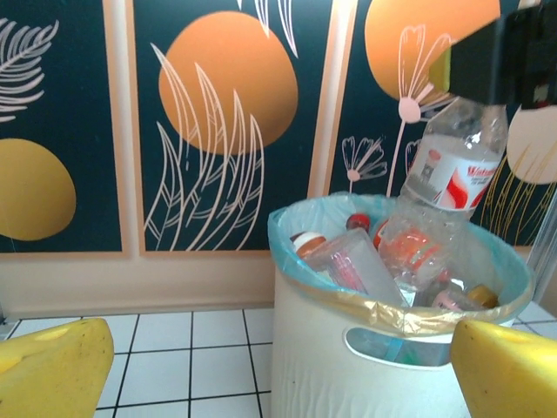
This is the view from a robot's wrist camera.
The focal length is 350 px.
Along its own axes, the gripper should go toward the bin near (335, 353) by 4.9 cm to the right and 17.0 cm down.
